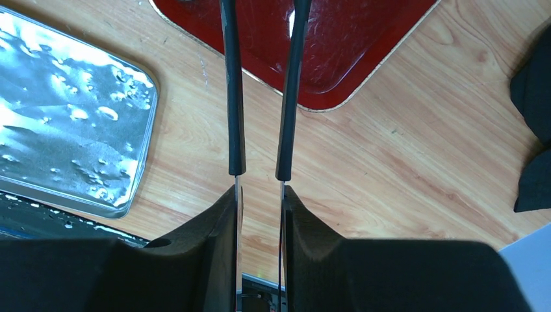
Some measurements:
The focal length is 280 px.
Find a red tray and give the pixel. -> <363, 58>
please estimate depth for the spot at <179, 199>
Use a full sentence. -> The camera depth at the spot at <179, 199> is 310 mm.
